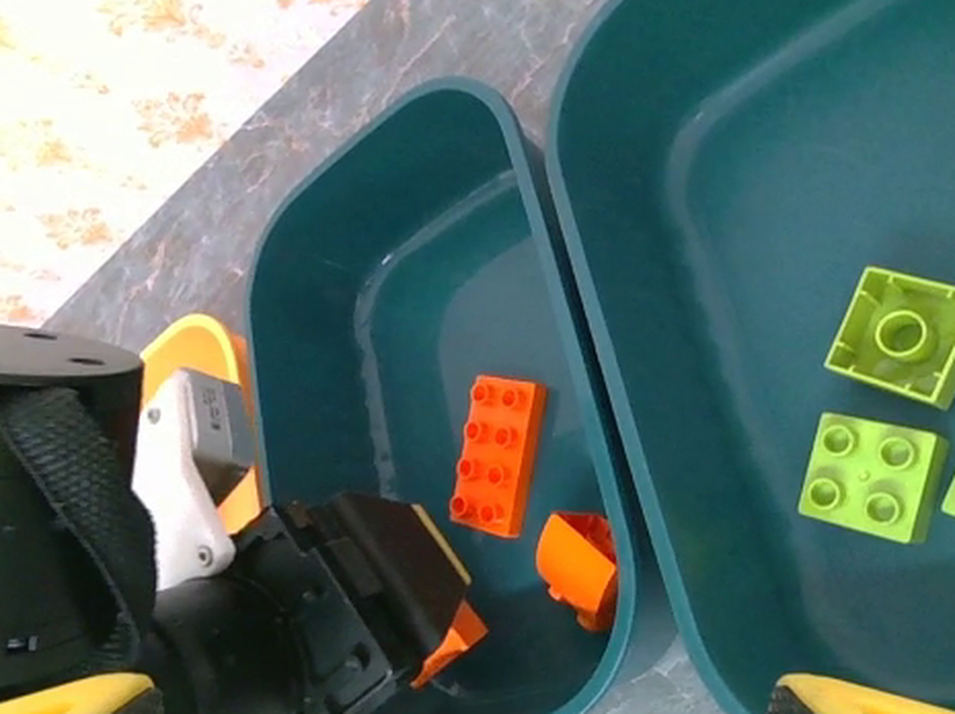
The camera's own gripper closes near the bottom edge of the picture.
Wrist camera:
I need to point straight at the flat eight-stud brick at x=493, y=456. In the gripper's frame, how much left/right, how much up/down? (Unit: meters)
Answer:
right by 0.013m; down by 0.091m
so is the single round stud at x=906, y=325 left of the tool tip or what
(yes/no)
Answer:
no
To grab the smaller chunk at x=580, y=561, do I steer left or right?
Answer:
right
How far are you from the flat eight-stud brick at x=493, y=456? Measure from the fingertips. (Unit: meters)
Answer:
0.241m
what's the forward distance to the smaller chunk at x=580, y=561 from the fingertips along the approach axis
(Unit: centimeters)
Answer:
15.9cm
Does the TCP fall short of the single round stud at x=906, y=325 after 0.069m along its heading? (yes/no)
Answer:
yes
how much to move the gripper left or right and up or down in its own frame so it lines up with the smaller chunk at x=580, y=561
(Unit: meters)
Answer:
right by 0.041m; down by 0.097m
